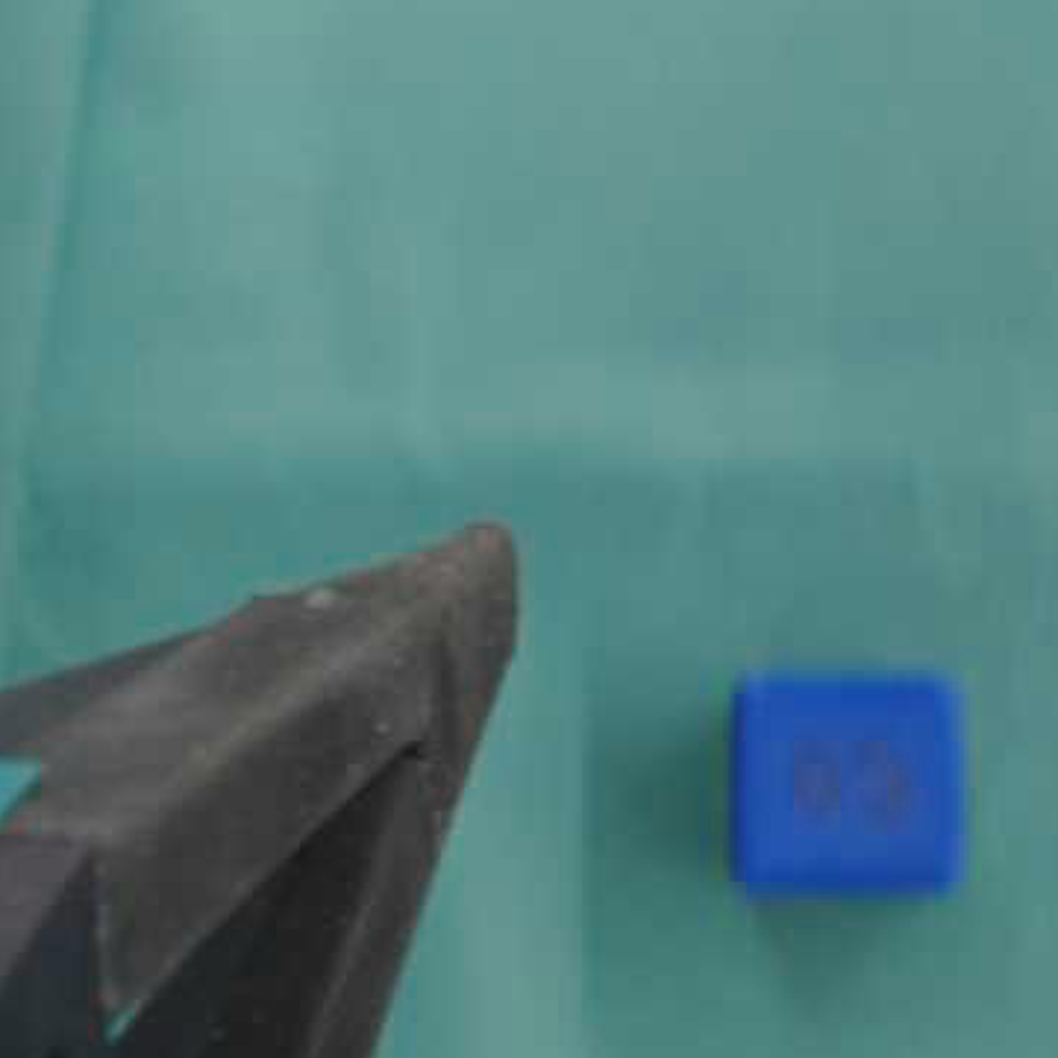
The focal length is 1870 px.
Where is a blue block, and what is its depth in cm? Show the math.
Position in the image: (841, 786)
Edge pixels: (733, 783), (965, 783)
Apparent size = 965 − 733 = 232 px
True size ≈ 4.0 cm
Distance from the camera = focal length × true size / apparent size = 1870 × 4.0 / 232 = 32.2 cm
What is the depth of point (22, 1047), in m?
0.087
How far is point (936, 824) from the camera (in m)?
0.319
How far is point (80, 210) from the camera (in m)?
0.382
